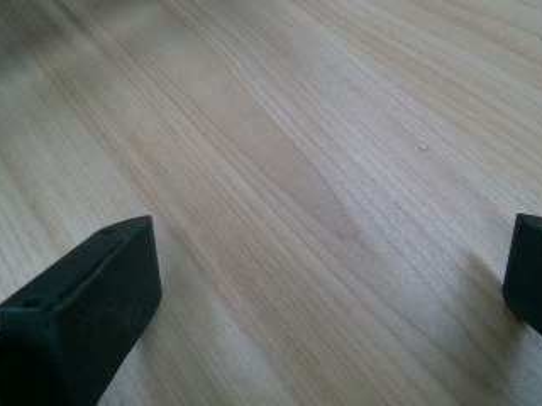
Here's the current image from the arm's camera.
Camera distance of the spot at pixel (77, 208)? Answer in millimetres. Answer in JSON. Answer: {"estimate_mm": 115}
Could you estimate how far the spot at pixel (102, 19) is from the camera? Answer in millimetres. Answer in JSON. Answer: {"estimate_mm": 153}
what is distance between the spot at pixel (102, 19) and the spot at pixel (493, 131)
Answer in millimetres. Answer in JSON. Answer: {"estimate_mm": 155}
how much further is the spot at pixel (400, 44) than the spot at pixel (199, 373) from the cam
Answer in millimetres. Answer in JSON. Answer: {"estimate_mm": 45}
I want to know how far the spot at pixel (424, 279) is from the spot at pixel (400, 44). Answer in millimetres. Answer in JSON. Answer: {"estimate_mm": 91}
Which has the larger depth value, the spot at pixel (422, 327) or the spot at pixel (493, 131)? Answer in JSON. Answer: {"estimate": "spot at pixel (493, 131)"}
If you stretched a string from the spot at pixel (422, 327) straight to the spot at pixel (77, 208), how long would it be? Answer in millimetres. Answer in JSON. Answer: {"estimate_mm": 105}
